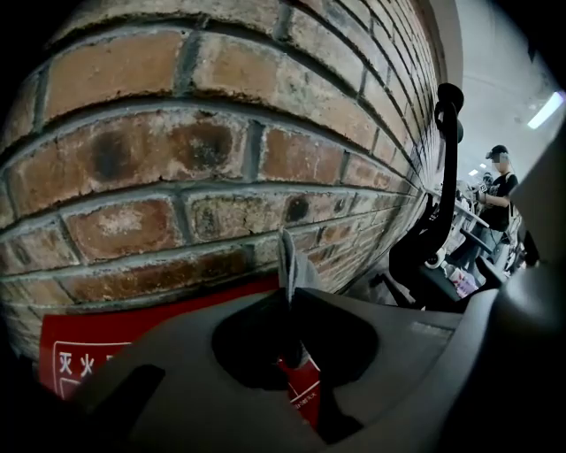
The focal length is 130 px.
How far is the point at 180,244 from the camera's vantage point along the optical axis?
0.332ft

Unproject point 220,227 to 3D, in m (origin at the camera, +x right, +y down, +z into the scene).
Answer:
(-0.060, 0.003, 0.116)

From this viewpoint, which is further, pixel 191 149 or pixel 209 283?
pixel 209 283

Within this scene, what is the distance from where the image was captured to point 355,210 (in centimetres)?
25.1

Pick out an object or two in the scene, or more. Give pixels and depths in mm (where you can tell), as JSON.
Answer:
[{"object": "box", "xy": [80, 332]}, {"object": "cloth", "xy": [288, 261], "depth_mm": 101}]

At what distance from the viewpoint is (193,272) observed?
0.402ft

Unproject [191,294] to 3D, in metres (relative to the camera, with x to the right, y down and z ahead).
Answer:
(-0.117, 0.087, 0.134)

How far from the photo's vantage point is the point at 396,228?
2.719 ft

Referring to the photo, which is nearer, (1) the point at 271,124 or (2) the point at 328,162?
(1) the point at 271,124

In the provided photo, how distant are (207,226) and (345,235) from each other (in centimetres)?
27.2

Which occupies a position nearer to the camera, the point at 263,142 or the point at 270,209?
the point at 263,142

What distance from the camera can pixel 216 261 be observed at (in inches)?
5.21

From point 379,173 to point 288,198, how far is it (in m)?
0.228

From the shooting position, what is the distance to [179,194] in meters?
0.083

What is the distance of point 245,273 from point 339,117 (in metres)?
0.222

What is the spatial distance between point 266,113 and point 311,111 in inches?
1.80

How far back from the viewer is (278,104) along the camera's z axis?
3.31 inches

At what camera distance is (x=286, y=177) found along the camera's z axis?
12.6 cm
